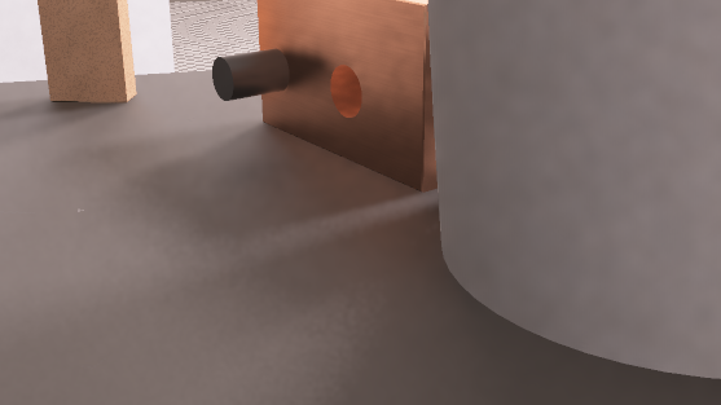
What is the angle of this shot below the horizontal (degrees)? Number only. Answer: 22
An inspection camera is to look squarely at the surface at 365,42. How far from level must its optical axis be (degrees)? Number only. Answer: 0
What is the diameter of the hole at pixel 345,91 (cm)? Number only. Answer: 2.0
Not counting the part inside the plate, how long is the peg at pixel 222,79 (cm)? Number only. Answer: 2.6
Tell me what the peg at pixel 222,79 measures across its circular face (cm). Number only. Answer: 1.8
